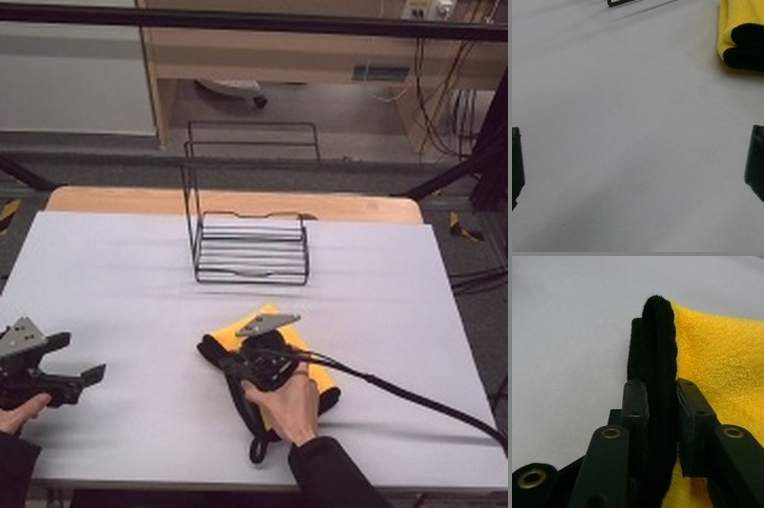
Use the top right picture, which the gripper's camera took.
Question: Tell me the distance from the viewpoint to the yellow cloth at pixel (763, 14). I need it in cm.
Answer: approximately 30.6 cm

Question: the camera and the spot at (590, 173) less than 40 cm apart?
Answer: yep

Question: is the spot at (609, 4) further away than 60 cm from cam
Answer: nope

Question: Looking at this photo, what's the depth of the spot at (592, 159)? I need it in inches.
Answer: approximately 6.6 in

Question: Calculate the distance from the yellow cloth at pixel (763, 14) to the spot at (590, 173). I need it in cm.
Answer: approximately 26.7 cm

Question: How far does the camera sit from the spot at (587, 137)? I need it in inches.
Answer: approximately 7.0 in

